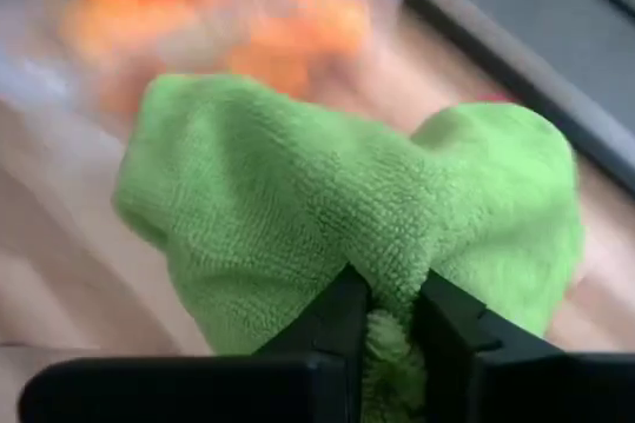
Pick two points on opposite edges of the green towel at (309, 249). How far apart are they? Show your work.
Actual span ≈ 14.7 cm
Edges: (137, 232), (572, 277)
Span in pixels = √((572 - 137)² + (277 - 232)²) = 437 px
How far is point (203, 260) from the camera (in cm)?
10.8
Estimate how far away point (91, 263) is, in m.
0.278
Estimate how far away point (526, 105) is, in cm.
32.5
